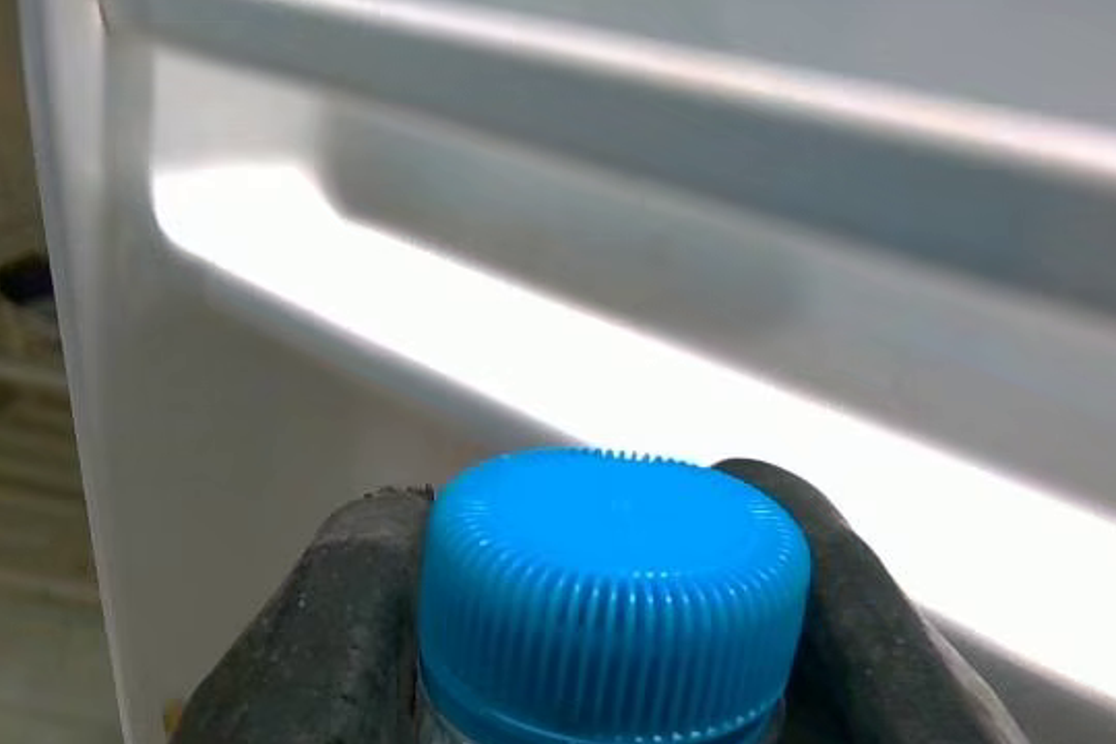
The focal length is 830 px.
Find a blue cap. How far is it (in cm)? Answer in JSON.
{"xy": [616, 600], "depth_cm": 5.9}
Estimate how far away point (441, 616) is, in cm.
6.7
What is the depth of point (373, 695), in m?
0.060
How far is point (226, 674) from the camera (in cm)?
6.3
